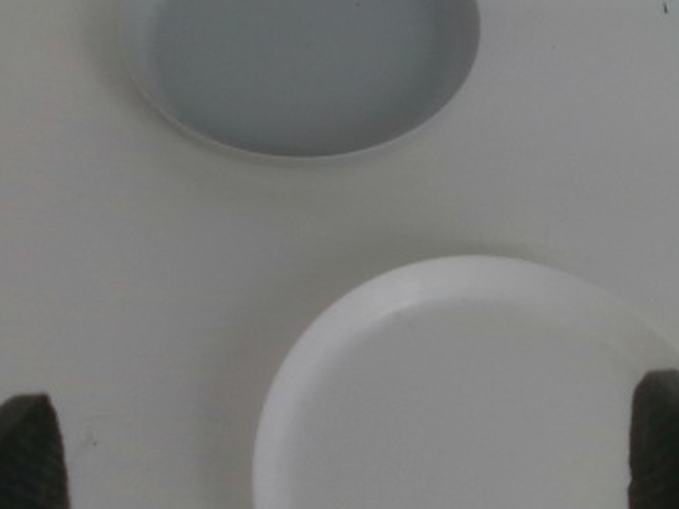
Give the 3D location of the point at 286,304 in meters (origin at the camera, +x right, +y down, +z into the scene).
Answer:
(-0.024, 0.023, 0.419)

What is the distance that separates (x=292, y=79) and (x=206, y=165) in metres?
0.070

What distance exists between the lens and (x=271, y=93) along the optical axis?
0.484 metres

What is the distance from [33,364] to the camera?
0.399 meters

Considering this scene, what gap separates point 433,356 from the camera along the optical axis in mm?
406

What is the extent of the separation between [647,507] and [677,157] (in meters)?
0.389

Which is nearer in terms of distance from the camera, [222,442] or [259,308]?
[222,442]

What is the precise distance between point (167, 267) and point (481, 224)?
150 millimetres

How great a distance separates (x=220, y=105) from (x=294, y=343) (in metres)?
0.142

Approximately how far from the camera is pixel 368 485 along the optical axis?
37.4 centimetres

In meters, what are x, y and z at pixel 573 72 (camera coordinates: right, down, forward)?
(0.127, -0.099, 0.503)

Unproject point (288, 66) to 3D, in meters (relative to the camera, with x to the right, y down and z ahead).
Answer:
(-0.028, -0.101, 0.495)

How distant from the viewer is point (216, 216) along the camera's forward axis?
444 millimetres

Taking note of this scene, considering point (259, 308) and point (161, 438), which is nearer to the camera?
point (161, 438)

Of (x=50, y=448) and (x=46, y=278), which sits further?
(x=46, y=278)

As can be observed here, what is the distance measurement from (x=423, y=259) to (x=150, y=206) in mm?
133

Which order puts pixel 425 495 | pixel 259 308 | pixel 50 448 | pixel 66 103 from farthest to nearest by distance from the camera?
1. pixel 66 103
2. pixel 259 308
3. pixel 425 495
4. pixel 50 448

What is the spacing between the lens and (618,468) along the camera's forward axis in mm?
382

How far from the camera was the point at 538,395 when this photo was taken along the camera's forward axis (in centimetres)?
39.7

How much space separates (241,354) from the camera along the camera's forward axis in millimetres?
405

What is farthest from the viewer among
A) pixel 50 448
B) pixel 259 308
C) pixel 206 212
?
pixel 206 212

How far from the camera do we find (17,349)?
0.403 meters

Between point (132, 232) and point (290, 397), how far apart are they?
115 millimetres
